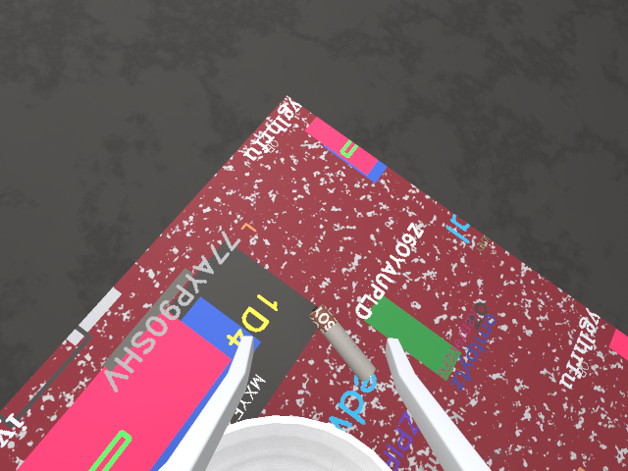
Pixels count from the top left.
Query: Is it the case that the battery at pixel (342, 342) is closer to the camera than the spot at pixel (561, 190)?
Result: yes
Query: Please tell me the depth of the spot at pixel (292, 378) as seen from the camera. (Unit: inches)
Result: 7.2 inches
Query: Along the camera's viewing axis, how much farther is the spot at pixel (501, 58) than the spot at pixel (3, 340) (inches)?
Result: 3.5 inches
